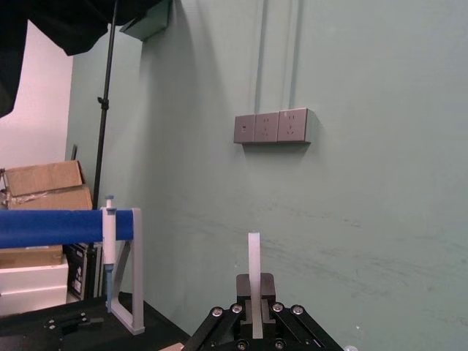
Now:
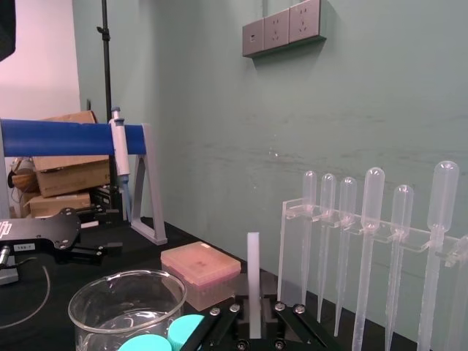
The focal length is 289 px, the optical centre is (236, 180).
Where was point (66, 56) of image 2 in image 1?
[59, 101]
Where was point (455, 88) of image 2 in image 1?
[420, 210]
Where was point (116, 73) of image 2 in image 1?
[108, 127]
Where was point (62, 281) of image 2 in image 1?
out of view
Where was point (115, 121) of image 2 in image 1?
[107, 210]
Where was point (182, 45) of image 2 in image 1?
[176, 117]
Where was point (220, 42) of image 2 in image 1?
[213, 123]
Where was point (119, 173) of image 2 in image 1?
[105, 262]
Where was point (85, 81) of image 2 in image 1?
[74, 127]
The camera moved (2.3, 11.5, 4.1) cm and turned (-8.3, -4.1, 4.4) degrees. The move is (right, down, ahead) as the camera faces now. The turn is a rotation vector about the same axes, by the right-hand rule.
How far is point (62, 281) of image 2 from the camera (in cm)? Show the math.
In image 1: out of view, so can't triangulate
Depth by eye ≈ 48.5 cm
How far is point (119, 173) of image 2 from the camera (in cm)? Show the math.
In image 1: (105, 262)
Lens distortion: small
Without the rotation = (105, 262) rotated by (8.3, 4.1, -4.4) degrees = (137, 225)
Disparity in y = 225 - 173 = 52 px
Pixels from centre = 225 - 180 = 45 px
Depth = (focal length * move down - pixels from centre * move ahead) / disparity = (289 * 11.5 - 45 * 4.1) / 52 = (3323.5 - 184.5) / 52 = 3139 / 52 = 60.4 cm
